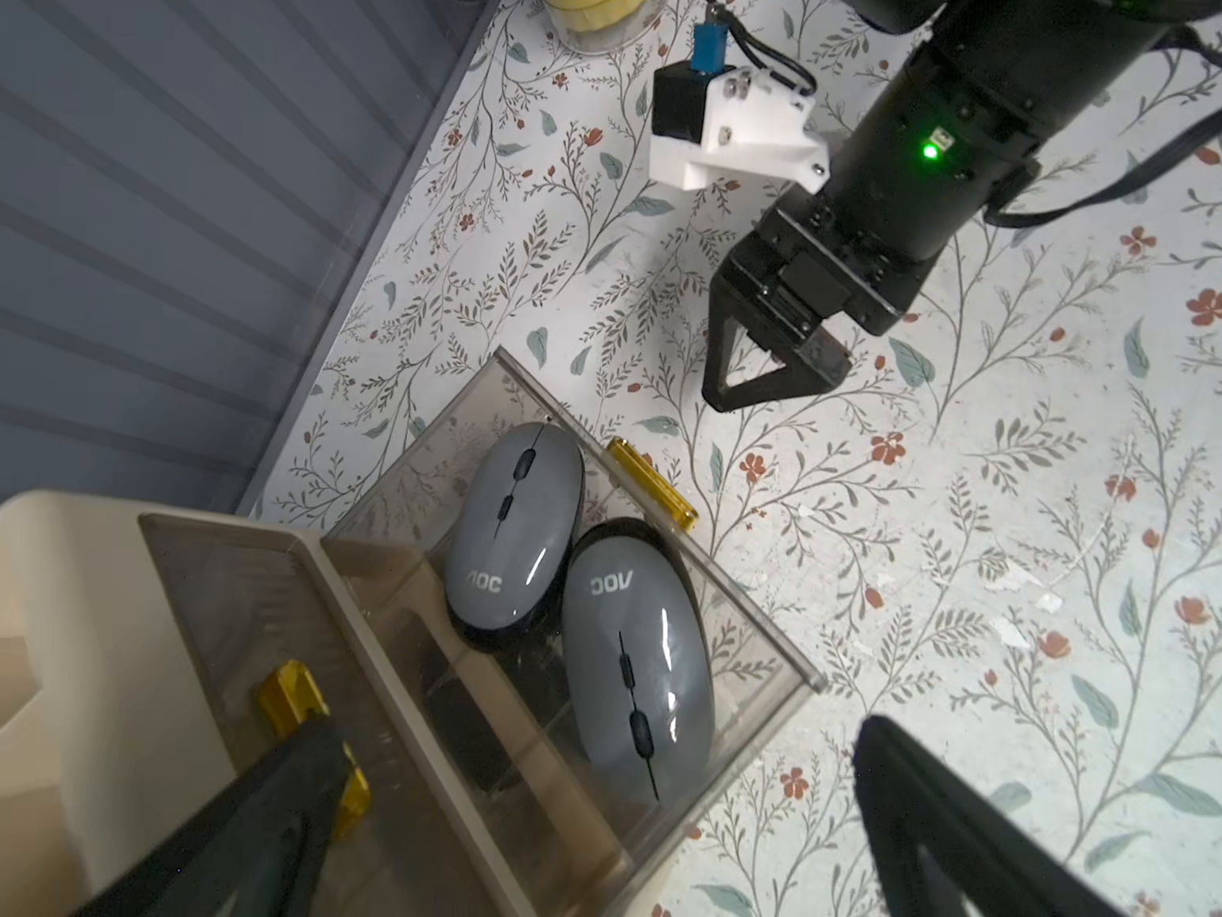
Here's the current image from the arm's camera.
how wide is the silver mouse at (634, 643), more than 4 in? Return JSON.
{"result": false}
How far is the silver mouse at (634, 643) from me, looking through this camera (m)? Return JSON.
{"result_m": 0.216}
